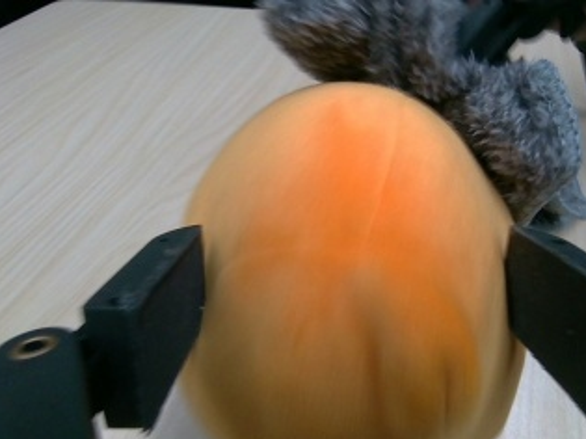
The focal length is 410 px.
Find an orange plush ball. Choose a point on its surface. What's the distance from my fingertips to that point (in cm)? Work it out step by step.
Where the fingertips would meet: at (352, 250), depth ≈ 11.4 cm
Orange plush ball: at (358, 350), depth ≈ 8.0 cm
Forward = object depth - fingertip depth = 8.0 - 11.4 = -3.4 cm
Right of the fingertips ≈ -0.2 cm
Down from the fingertips ≈ 1.8 cm
Distance = sqrt(forward^2 + right^2 + down^2) = sqrt((-3.4)^2 + (-0.2)^2 + 1.8^2) = 3.9 cm
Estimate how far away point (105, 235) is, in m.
0.230
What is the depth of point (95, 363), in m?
0.063
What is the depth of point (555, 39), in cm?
35.9
